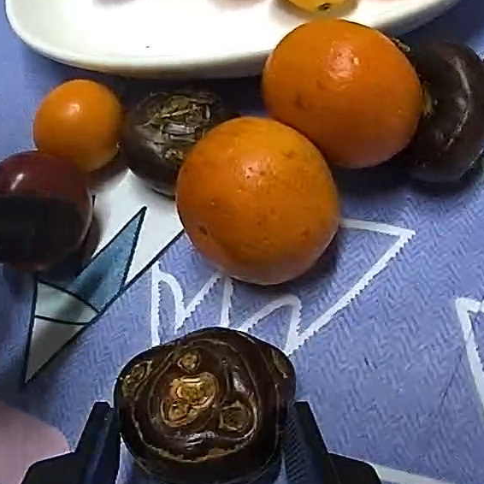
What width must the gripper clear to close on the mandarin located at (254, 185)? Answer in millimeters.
Approx. 43mm
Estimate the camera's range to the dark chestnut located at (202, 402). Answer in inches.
Approx. 4.5in
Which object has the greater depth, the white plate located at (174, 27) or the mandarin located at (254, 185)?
The white plate
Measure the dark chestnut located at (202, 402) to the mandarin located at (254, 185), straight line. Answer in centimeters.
Approx. 5.2cm
